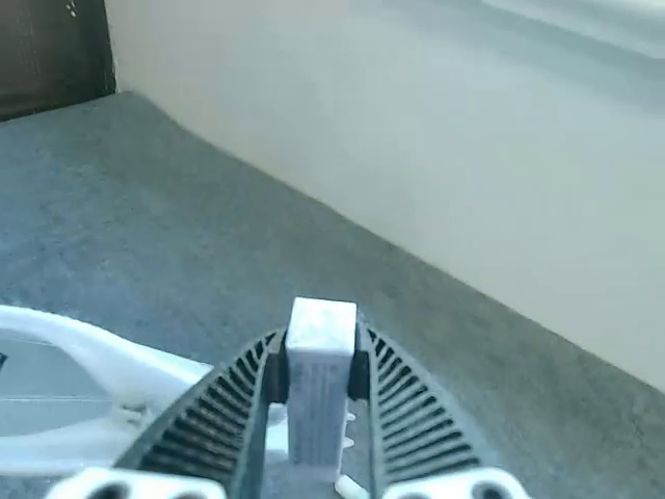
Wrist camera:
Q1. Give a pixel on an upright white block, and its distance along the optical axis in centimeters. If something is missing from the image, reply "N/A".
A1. (319,364), 12.3 centimetres

